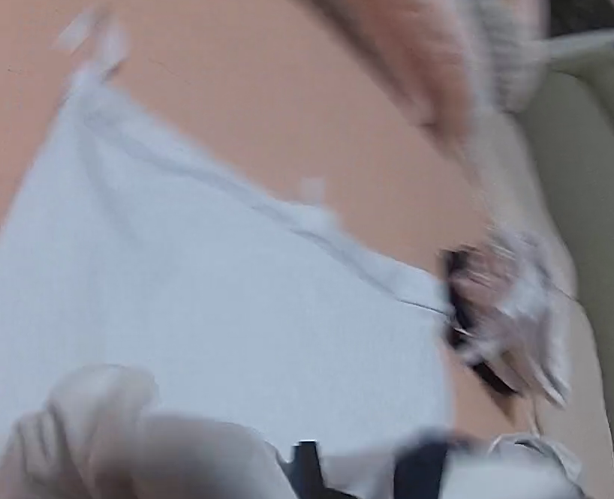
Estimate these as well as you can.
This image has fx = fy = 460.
**How far is the point at column 549, row 144 from me, looking through this camera, in inches? Answer in a sentence.**
The point at column 549, row 144 sits about 47.7 inches away.

**What's the distance to the point at column 392, row 143 from the camera position, in inches? Tell me briefly.**
21.8 inches.

**Does the point at column 64, row 270 fall at a range of less than 12 inches from the camera?**
yes

**What distance is the point at column 518, row 73 from the camera at, in inches? Tell me briefly.**
Roughly 28.2 inches.

**Please give distance of the point at column 72, row 7 from the point at column 236, row 359. In inches, please. Tell me briefly.**
Best guess: 9.6 inches.

**Which object lies further away from the lens, the point at column 236, row 359 or the point at column 596, row 220? Answer in a sentence.**
The point at column 596, row 220 is deeper.

